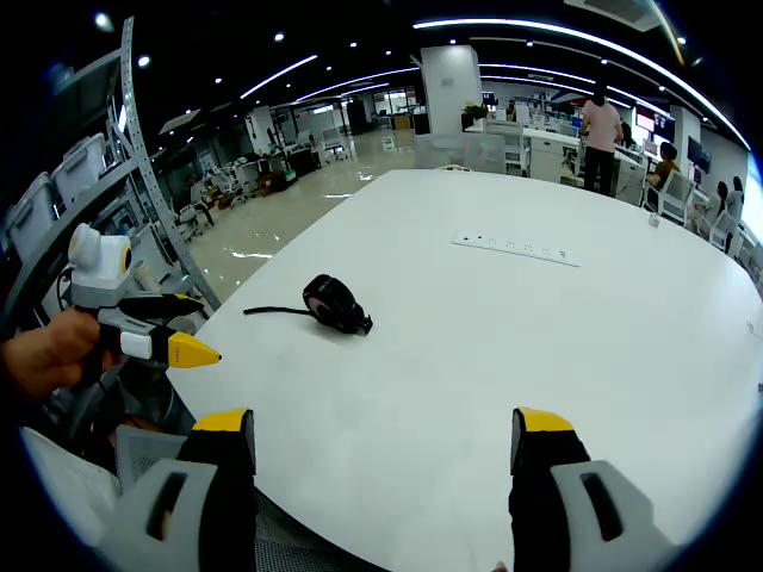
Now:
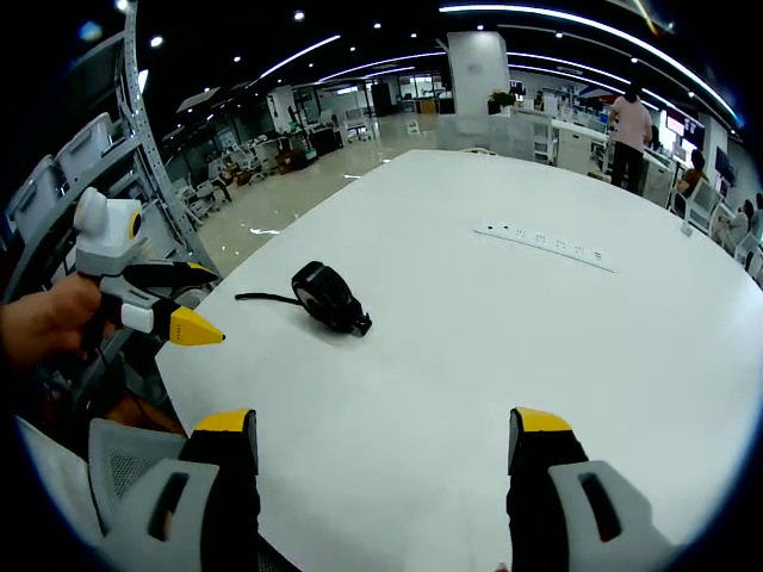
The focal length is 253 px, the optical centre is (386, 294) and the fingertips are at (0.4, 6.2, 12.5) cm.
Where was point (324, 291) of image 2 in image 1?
[334, 298]
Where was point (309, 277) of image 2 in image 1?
[320, 287]
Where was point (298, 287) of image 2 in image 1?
[310, 297]
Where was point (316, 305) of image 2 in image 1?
[326, 310]
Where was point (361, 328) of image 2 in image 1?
[364, 328]
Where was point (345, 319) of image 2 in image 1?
[350, 322]
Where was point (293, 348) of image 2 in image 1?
[304, 353]
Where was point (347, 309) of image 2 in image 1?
[352, 312]
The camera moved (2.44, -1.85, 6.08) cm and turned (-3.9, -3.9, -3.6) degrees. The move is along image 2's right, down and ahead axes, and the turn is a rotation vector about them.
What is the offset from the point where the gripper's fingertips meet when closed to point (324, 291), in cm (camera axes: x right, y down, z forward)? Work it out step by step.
Same point in image 1: (334, 298)
Lens distortion: small
Corrected for the turn = (334, 298) rotated by (3.9, 3.9, 3.6) degrees = (352, 278)
Shift in x = 352 - 324 = 28 px
Pixels from centre = 352 - 386 = -34 px
Depth = (focal length · move right - pixels from centre · move ahead) / shift = (253 · 2.44 - (-34) · 6.08) / 28 = (617.32 - (-206.72)) / 28 = 824.04 / 28 = 29.4 cm
Right of the camera = (x - centre x) · depth / focal length = (324 - 386) · 29.4 / 253 = -7.2 cm
Down from the camera = (y - centre y) · depth / focal length = (291 - 294) · 29.4 / 253 = -0.3 cm
Offset = (right, down, depth) - fingertips = (-7.2, -0.3, 29.4) - (0.4, 6.2, 12.5) = (-7.6, -6.5, 16.9) cm
If I closed now, would that point be between the fingertips? no
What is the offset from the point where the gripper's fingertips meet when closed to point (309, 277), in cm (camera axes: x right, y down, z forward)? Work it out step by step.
Same point in image 1: (320, 287)
Lens distortion: small
Corrected for the turn = (320, 287) rotated by (3.9, 3.9, 3.6) degrees = (339, 266)
Shift in x = 339 - 309 = 30 px
Pixels from centre = 339 - 386 = -47 px
Depth = (focal length · move right - pixels from centre · move ahead) / shift = (253 · 2.44 - (-47) · 6.08) / 30 = (617.32 - (-285.76)) / 30 = 903.08 / 30 = 30.1 cm
Right of the camera ≈ -9.5 cm
Down from the camera ≈ -2.1 cm
Offset = (right, down, depth) - fingertips = (-9.5, -2.1, 30.1) - (0.4, 6.2, 12.5) = (-9.9, -8.3, 17.6) cm
If I closed now, would that point be between the fingertips? no
